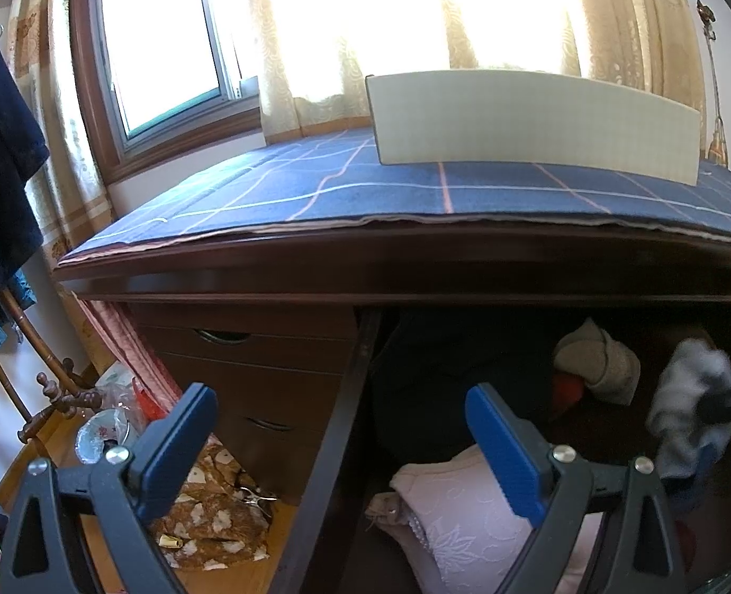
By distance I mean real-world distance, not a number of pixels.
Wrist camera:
Prompt: How far is it from pixel (x=188, y=208) over to pixel (x=103, y=190)? Reply in plain English.
Response: Straight line: 105.2 centimetres.

Prompt: What's the range from the camera to pixel (x=443, y=526)? Reply in plain English.
Response: 11.6 centimetres.

Prompt: how far apart pixel (x=283, y=378) and pixel (x=443, y=526)
Reply in plain English.
Response: Roughly 23.9 centimetres.

Prompt: Depth to pixel (x=103, y=190), please. Reply in plain English.
Response: Approximately 87.3 centimetres.

Prompt: Give me the range from the camera to pixel (x=260, y=493). Reply in plain English.
Response: Estimated at 64.6 centimetres.

Prompt: Looking at this photo, is pixel (x=188, y=208) or pixel (x=283, y=378) farther from where the picture was taken? Reply in plain English.
Response: Probably pixel (x=283, y=378).

Prompt: Measured from the camera, is pixel (x=360, y=540) farther than pixel (x=98, y=367)? Answer yes or no.
Response: No

